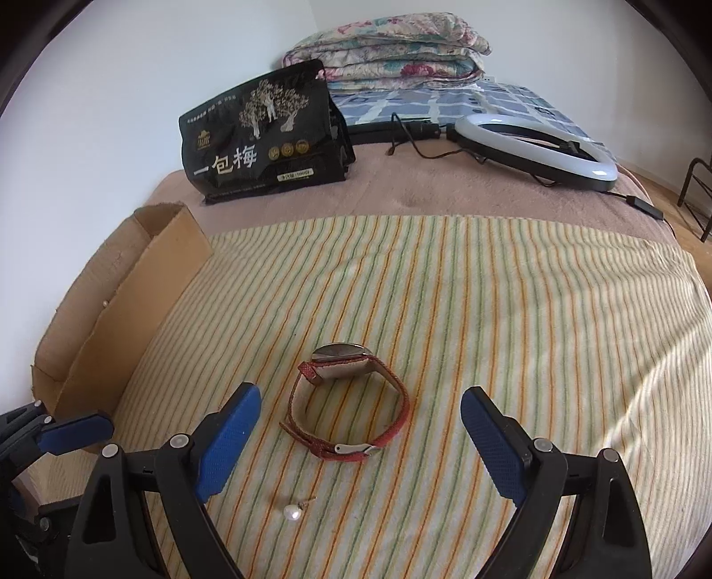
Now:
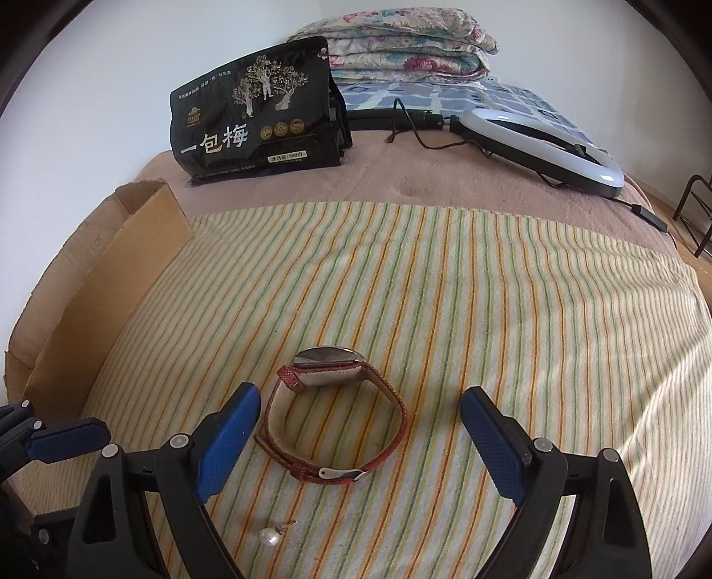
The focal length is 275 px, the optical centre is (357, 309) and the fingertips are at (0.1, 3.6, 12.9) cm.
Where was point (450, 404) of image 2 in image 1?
[448, 390]
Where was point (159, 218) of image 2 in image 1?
[180, 237]
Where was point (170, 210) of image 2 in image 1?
[190, 230]
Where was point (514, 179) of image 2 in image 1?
[508, 182]
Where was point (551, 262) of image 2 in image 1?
[541, 259]
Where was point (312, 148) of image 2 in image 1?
[317, 166]
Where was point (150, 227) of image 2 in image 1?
[172, 247]
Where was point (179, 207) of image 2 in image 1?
[198, 227]
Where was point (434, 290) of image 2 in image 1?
[432, 291]
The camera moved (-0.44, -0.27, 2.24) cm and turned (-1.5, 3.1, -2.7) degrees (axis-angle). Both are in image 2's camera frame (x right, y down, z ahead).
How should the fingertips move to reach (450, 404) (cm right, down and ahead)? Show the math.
Match in image 1: (448, 390)
Lens distortion: too large to triangulate
Estimated depth ≈ 11.4 cm
Right of the camera ≈ 4.2 cm
Down from the camera ≈ 4.3 cm
Offset = (right, down, depth) - fingertips = (4.2, 4.3, 11.4) - (0.1, 3.6, 12.9) = (4.1, 0.7, -1.5) cm
Between the fingers? maybe
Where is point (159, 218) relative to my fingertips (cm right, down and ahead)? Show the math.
Match in image 1: (180, 237)
Lens distortion: too large to triangulate
Estimated depth ≈ 17.7 cm
Right of the camera ≈ -16.7 cm
Down from the camera ≈ -7.7 cm
Offset = (right, down, depth) - fingertips = (-16.7, -7.7, 17.7) - (0.1, 3.6, 12.9) = (-16.8, -11.3, 4.8) cm
Between the fingers? no
